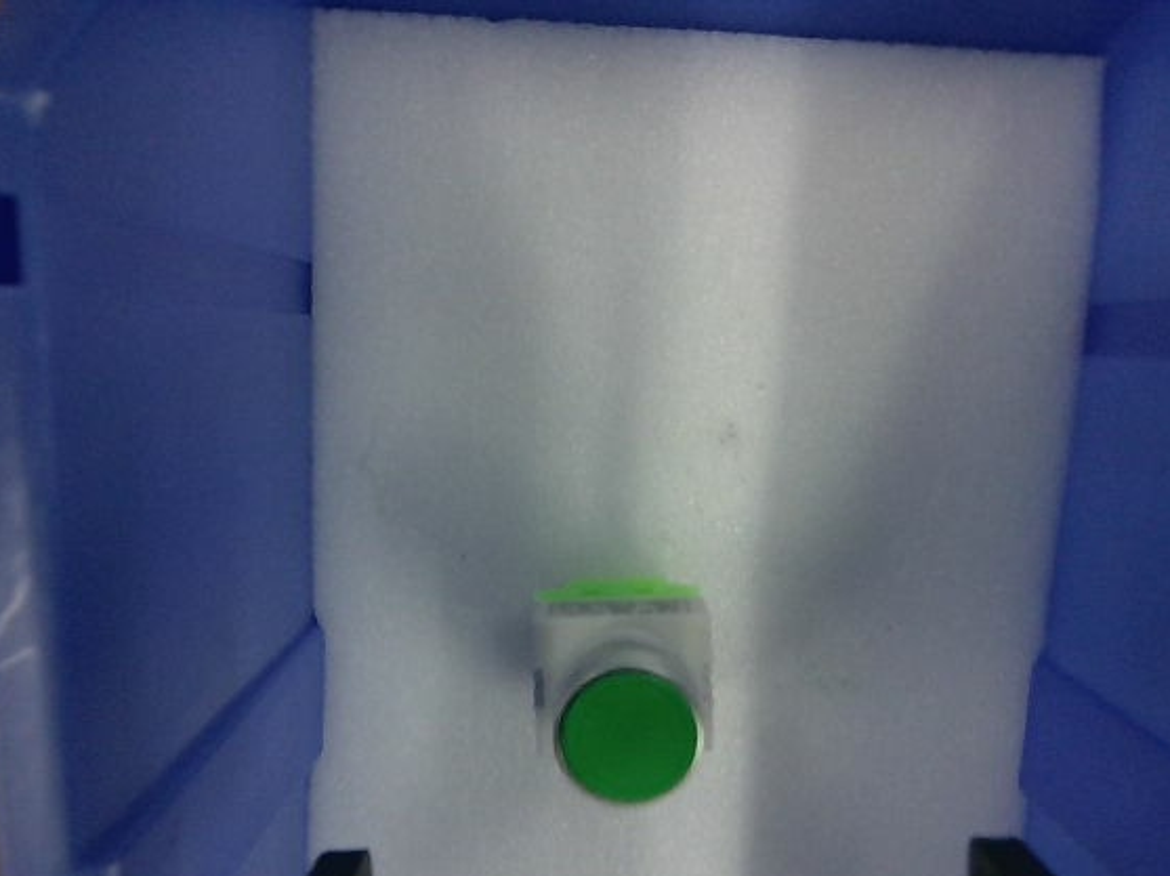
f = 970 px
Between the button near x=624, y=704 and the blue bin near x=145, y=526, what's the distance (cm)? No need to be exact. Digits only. 9
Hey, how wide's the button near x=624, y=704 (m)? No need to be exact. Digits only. 0.03
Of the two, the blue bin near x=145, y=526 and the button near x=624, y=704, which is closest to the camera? blue bin
